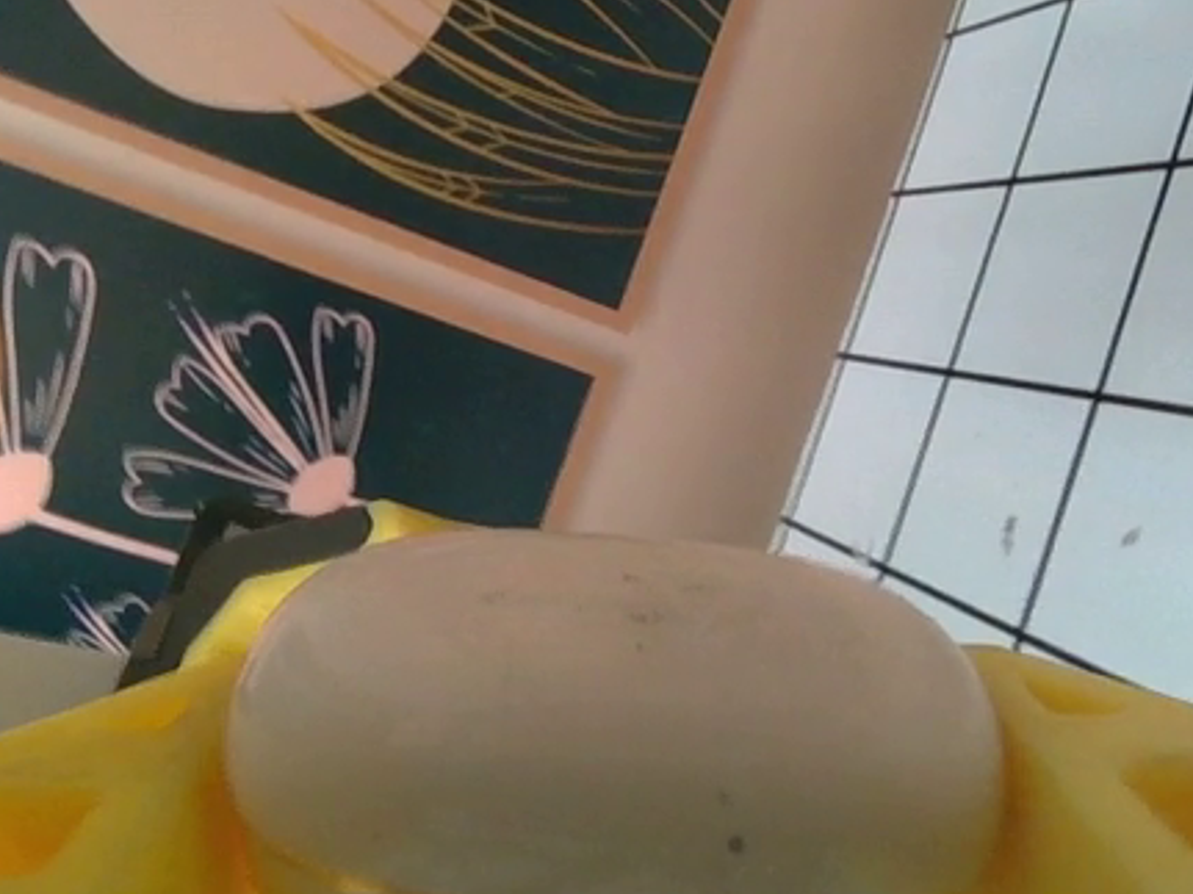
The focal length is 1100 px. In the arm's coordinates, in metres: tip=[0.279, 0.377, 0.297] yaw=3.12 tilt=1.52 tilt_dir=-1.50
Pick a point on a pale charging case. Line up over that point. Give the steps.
Pale charging case: at (607, 673)
Going straight down, the gripper lands: right of the picture
Error right in the picture ≈ 0.018 m, after correcting for the viewing angle (in raw pixels, the point is left of the landing spot)
Error up in the picture ≈ -0.013 m
Picture right, in the arm's axes = (cos(yaw), sin(yaw)) = (cos(3.12), sin(3.12)) = (-1.000, 0.022)
Picture up, in the arm's axes = (-sin(yaw), cos(yaw)) = (-0.022, -1.000)
Move = error right × picture right + error up × picture up = 0.018 × (-1.000, 0.022) + (-0.013) × (-0.022, -1.000) = (-0.018, 0.013) m
Goal = tip + move = (0.279, 0.377) + (-0.018, 0.013) = (0.261, 0.390) m
Length of the move = √((-0.018)² + 0.013²) = 0.022 m
Lined up to begin with (within 0.02 m)? 0.022 ≥ 0.02, so no
